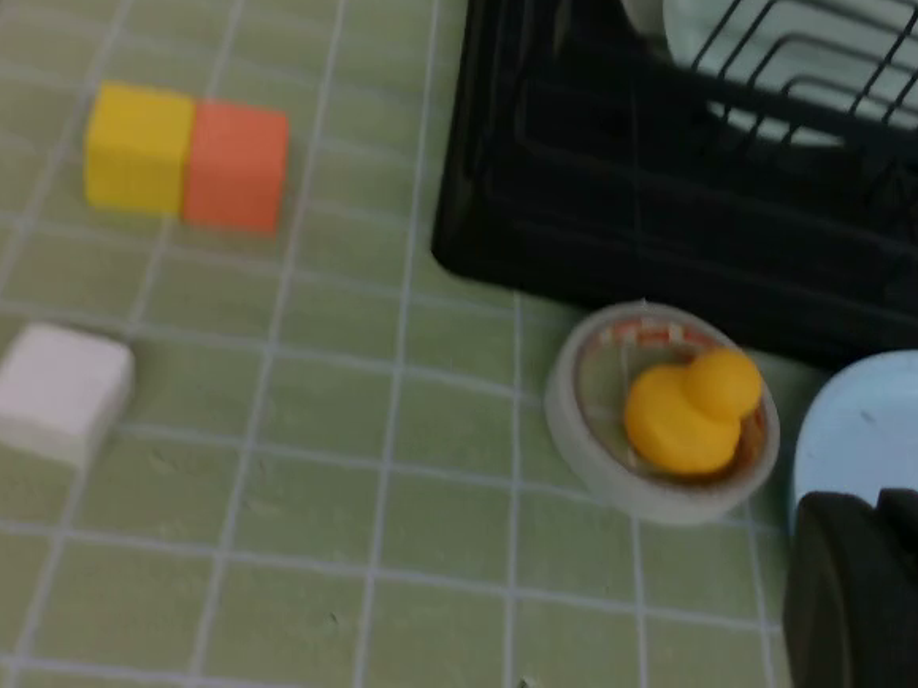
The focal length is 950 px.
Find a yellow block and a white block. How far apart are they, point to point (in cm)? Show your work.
Yellow block: pixel (140, 126), depth ≈ 36.4 cm
White block: pixel (62, 382), depth ≈ 30.1 cm
Difference in the image plane ≈ 9.3 cm
Depth difference = 36.4 − 30.1 = 6.3 cm
Straight-line distance = √(difference in the image plane² + depth difference²) = √(9.3² + 6.3²) = 11.2 cm
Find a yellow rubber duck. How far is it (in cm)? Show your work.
Location: (685, 411)
Edges: (659, 468), (717, 349)
Size in pixels = √((717 − 659)² + (468 − 349)²) = 132 px
Physical size ≈ 5.1 cm
Distance = focal length × physical size / size in pixels = 950 × 5.1 / 132 = 36.7 cm
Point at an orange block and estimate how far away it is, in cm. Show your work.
Location: (235, 179)
Edges: (228, 227), (245, 106)
Size in pixels = √((245 − 228)² + (227 − 106)²) = 122 px
Physical size ≈ 4.8 cm
Distance = focal length × physical size / size in pixels = 950 × 4.8 / 122 = 37.4 cm
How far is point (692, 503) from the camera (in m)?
0.350
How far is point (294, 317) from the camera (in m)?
0.371
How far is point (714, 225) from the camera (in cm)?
44.8
